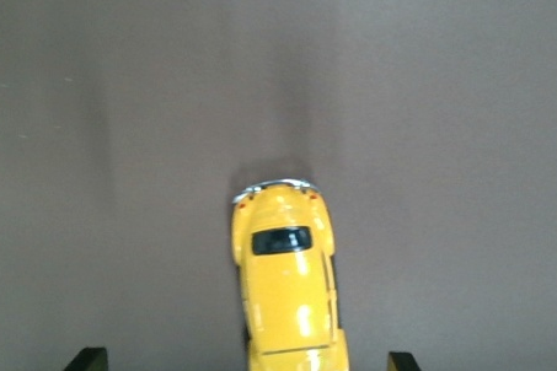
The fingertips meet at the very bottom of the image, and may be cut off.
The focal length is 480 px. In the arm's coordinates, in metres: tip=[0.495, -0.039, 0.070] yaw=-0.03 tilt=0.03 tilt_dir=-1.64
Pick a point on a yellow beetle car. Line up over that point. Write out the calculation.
Yellow beetle car: at (289, 289)
Where the gripper would land: (257, 314)
Gap right in the image: about 0.014 m
Gap up in the image: about 0.011 m
Image right, in the arm's axes = (cos(yaw), sin(yaw)) = (cos(-0.03), sin(-0.03)) = (1.000, -0.030)
Image up, in the arm's axes = (-sin(yaw), cos(yaw)) = (0.030, 1.000)
Move = gap right * image right + gap up * image up = 0.014 * (1.000, -0.030) + 0.011 * (0.030, 1.000) = (0.014, 0.011) m
Goal = tip + move = (0.495, -0.039) + (0.014, 0.011) = (0.509, -0.028) m
Length of the move = sqrt(0.014^2 + 0.011^2) = 0.018 m
Lined up before moving (within 0.02 m)? 0.018 < 0.02, so yes
